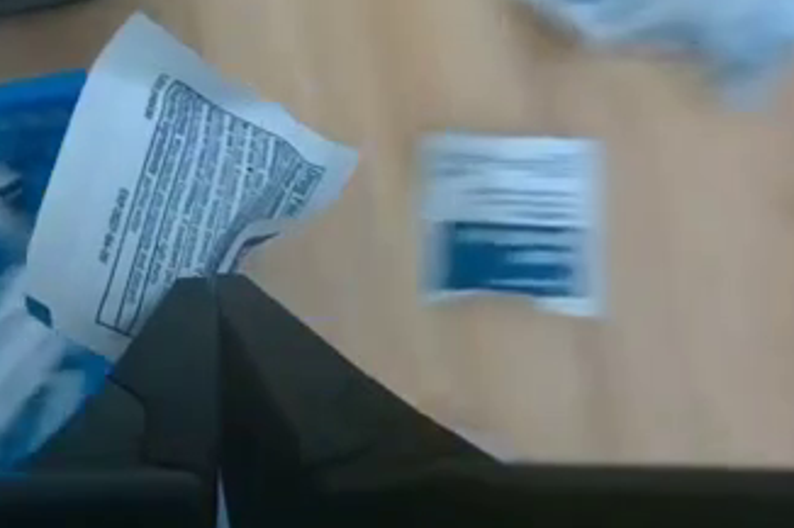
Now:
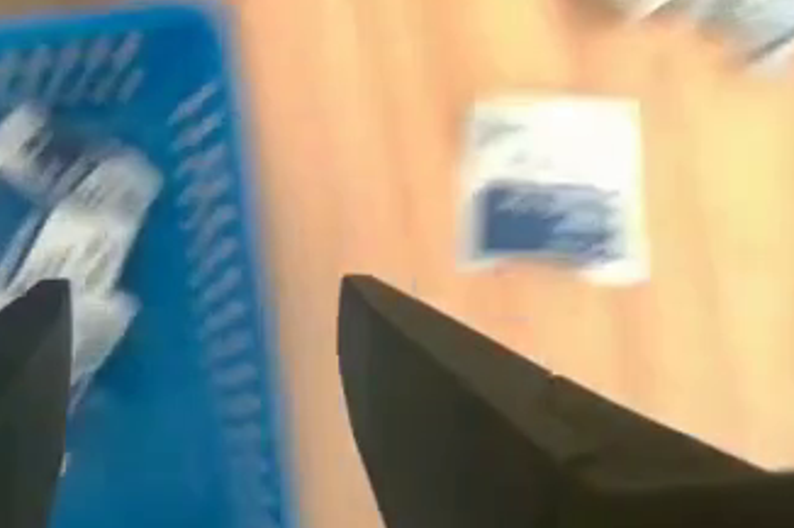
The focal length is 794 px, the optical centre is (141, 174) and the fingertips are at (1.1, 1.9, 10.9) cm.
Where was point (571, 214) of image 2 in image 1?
[531, 248]
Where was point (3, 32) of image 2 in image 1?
out of view
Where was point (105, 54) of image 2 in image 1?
[60, 115]
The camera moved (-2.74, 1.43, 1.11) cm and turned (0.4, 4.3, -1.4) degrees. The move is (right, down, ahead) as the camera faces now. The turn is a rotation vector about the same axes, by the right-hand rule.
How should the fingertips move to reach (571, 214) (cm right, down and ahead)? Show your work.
Match in image 1: (531, 248)
Lens distortion: small
With the camera's turn undone = (531, 248) rotated by (-0.4, -4.3, 1.4) degrees = (458, 260)
Parallax in x = 458 - 571 = -113 px
Pixels from centre = 458 - 141 = 317 px
Depth = (focal length * move right - pixels from centre * move ahead) / parallax = (794 * (-2.74) - 317 * 1.11) / (-113) = (-2175.56 - 351.87) / (-113) = -2527.43 / (-113) = 22.4 cm
Right of the camera = (x - centre x) * depth / focal length = (571 - 141) * 22.4 / 794 = 12.1 cm
Down from the camera = (y - centre y) * depth / focal length = (214 - 174) * 22.4 / 794 = 1.1 cm
From the fingertips = (right, down, depth) - fingertips = (12.1, 1.1, 22.4) - (1.1, 1.9, 10.9) = (11.0, -0.8, 11.5) cm
If I closed now, would that point be between the fingertips? no
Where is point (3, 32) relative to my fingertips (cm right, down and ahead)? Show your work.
Match in image 1: out of view, so can't triangulate
Depth ≈ 16.5 cm
Right of the camera = (x - centre x) * depth / focal length = (3 - 141) * 16.5 / 794 = -2.9 cm
Down from the camera = (y - centre y) * depth / focal length = (32 - 174) * 16.5 / 794 = -3.0 cm
From the fingertips = (right, down, depth) - fingertips = (-2.9, -3.0, 16.5) - (1.1, 1.9, 10.9) = (-4.0, -4.9, 5.6) cm
If I closed now, would that point be between the fingertips? no
